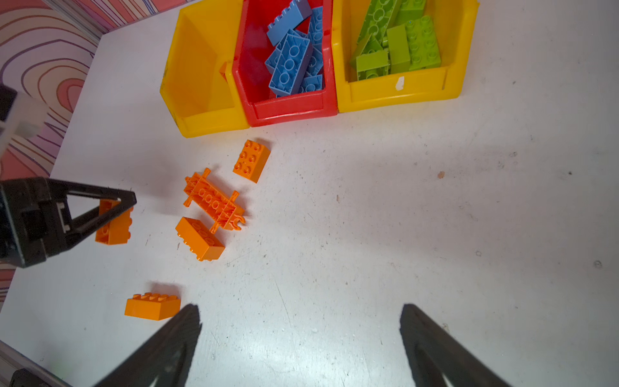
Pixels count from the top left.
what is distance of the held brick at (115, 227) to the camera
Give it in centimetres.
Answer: 27.6 centimetres.
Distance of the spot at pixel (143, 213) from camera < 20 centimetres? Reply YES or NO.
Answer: NO.
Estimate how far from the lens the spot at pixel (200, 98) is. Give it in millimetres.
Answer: 362 millimetres.
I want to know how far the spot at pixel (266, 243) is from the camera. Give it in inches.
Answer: 10.9 inches.
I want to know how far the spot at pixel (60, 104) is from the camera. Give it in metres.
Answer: 0.571 metres.
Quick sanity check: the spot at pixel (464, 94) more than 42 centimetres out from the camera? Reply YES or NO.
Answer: NO.
